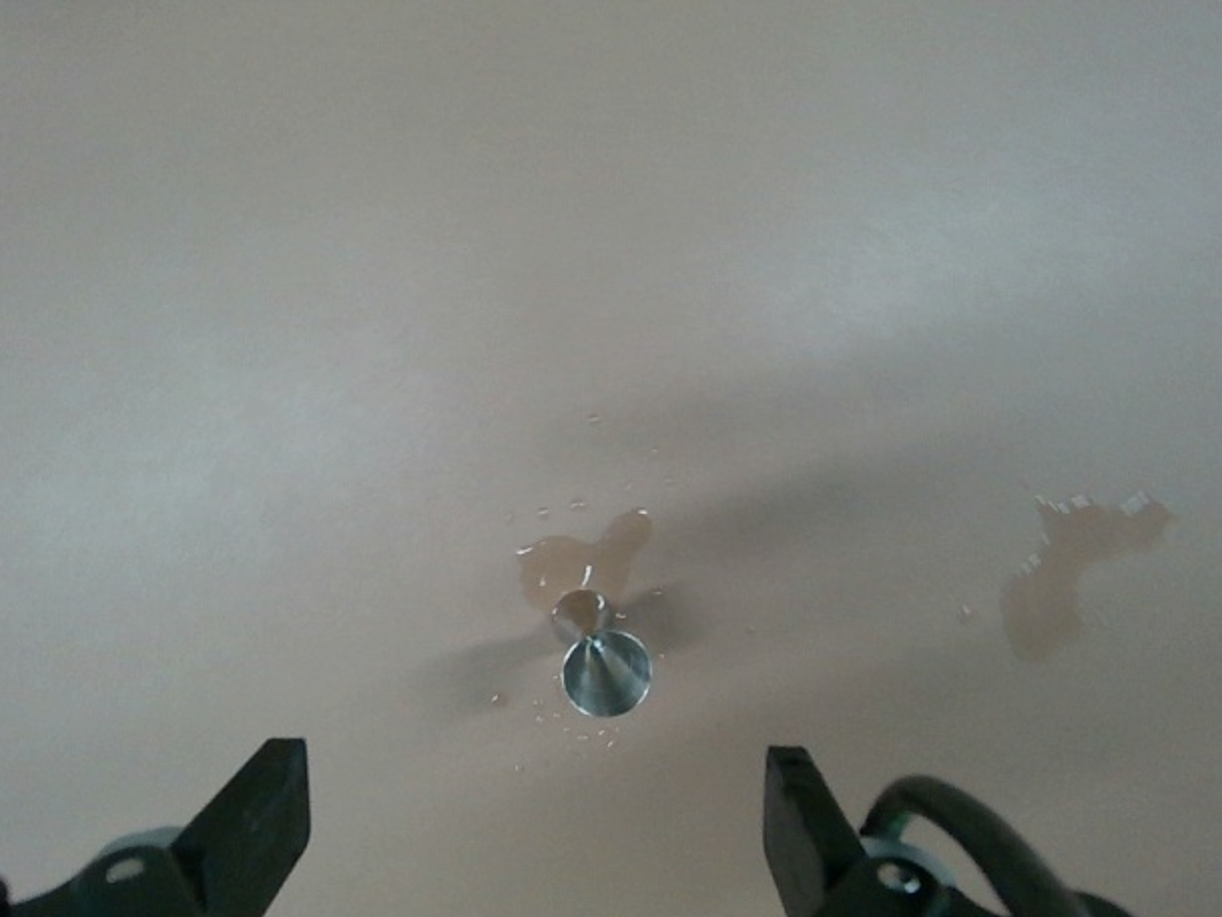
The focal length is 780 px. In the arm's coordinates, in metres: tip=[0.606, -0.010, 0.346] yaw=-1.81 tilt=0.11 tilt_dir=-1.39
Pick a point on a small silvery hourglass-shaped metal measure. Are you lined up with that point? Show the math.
Small silvery hourglass-shaped metal measure: pixel (608, 681)
Going straight down, the gripper lands at: (517, 561)
Offset right in the picture ≈ 0.047 m
Offset up in the picture ≈ -0.051 m
Picture right, in the arm's axes = (cos(yaw), sin(yaw)) = (cos(-1.81), sin(-1.81)) = (-0.237, -0.972)
Picture up, in the arm's axes = (-sin(yaw), cos(yaw)) = (0.972, -0.237)
Move = offset right × picture right + offset up × picture up = 0.047 × (-0.237, -0.972) + (-0.051) × (0.972, -0.237) = (-0.061, -0.034) m
Target = tip + move = (0.606, -0.010) + (-0.061, -0.034) = (0.545, -0.044) m
Length of the move = √((-0.061)² + (-0.034)²) = 0.070 m
Lined up (within 0.02 m)? 0.070 ≥ 0.02, so no
